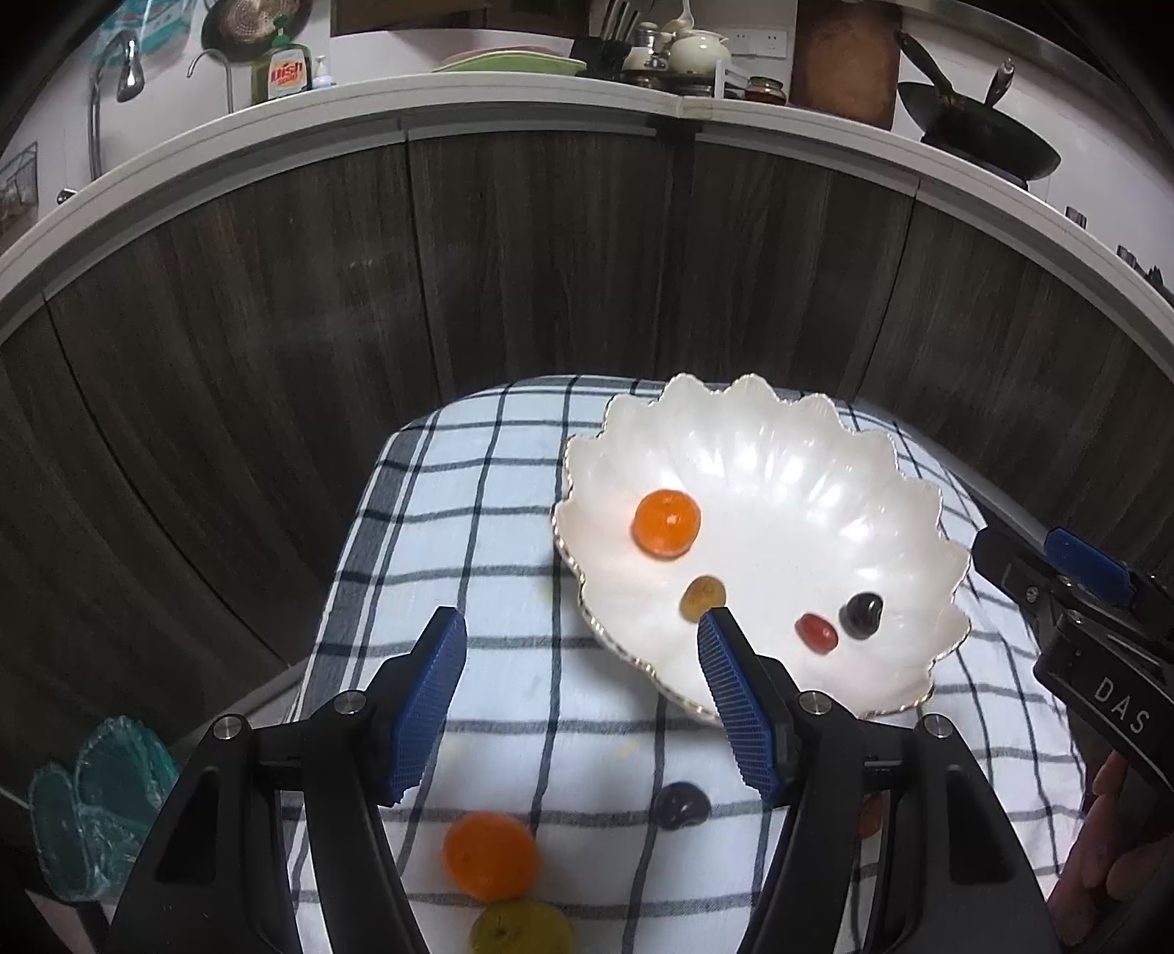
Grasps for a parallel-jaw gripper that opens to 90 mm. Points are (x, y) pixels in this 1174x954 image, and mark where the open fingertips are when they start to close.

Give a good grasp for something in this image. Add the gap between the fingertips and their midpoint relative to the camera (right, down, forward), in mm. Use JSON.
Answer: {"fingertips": [[630, 805], [728, 804]], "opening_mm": 52, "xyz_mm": [51, 156, 187]}

